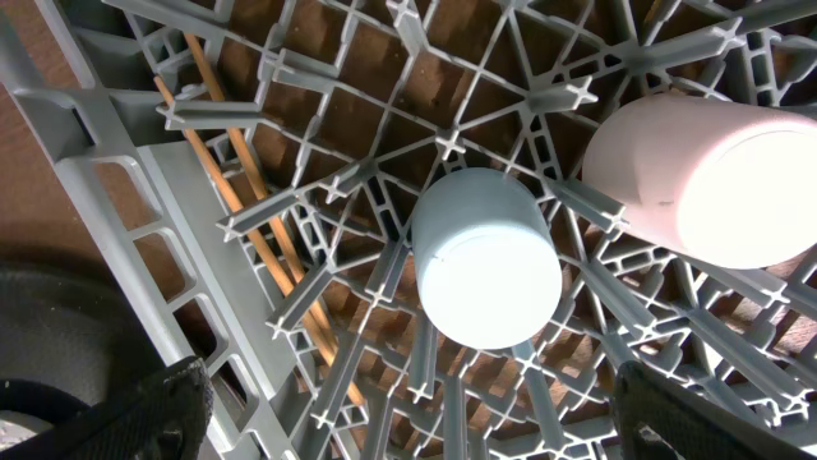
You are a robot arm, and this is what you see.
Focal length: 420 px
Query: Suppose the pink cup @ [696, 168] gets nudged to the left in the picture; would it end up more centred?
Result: yes
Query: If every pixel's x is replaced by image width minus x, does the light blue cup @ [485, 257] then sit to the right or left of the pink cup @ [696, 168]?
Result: right
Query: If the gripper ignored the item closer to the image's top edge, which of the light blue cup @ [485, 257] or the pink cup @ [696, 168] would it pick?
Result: the light blue cup
